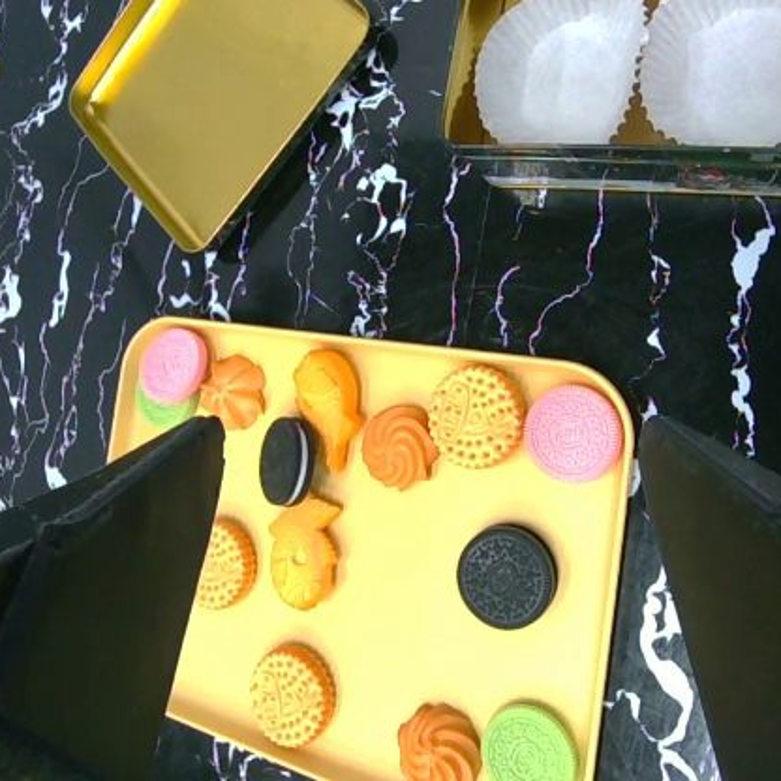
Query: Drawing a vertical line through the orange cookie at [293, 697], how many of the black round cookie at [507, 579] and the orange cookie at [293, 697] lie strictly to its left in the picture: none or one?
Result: none
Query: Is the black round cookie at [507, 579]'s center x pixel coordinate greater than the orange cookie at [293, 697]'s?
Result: yes
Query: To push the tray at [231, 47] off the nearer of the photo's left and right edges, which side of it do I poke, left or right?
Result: right
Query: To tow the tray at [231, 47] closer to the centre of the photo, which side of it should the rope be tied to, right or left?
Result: right
